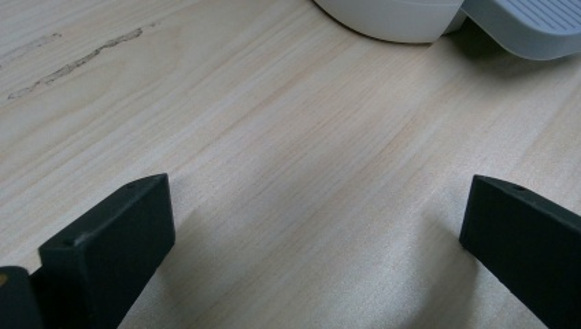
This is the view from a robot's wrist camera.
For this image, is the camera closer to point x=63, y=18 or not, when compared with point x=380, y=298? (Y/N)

N

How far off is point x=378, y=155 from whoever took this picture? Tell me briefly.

The camera sees point x=378, y=155 at a depth of 11.1 centimeters.

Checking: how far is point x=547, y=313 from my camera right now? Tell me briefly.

The scene depth at point x=547, y=313 is 6.1 centimeters.

